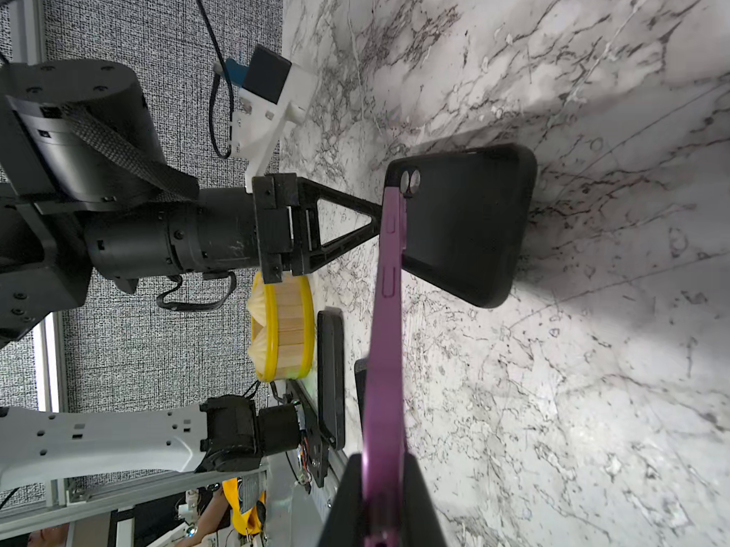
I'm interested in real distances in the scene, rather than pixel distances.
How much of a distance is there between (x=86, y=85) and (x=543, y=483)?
30.1 cm

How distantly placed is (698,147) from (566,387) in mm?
104

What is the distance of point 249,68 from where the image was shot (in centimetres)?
24.5

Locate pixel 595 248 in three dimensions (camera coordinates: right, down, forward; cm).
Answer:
(10.0, -1.0, 14.8)

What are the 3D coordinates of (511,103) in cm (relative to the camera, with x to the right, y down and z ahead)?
(8.0, -8.8, 18.9)

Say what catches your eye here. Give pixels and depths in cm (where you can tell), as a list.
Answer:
- case (468,226): 19.8 cm
- phone (385,352): 8.3 cm
- cutout (410,181)
- table (659,406): 12.7 cm

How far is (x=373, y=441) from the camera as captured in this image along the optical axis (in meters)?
0.070

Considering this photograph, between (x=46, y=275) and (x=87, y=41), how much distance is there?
625mm

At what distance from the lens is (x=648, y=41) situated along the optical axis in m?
0.129

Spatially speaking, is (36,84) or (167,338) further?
(167,338)

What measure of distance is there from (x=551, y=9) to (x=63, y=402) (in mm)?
900

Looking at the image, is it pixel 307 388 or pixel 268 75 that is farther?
pixel 307 388

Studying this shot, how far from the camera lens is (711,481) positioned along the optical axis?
11.4 centimetres

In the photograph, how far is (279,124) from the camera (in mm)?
254

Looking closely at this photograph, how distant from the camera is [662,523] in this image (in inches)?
4.97

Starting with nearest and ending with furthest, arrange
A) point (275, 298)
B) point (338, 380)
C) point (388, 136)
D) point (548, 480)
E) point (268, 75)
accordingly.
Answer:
point (548, 480), point (268, 75), point (388, 136), point (338, 380), point (275, 298)

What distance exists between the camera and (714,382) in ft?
0.369

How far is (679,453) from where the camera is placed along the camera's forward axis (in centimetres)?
12.2
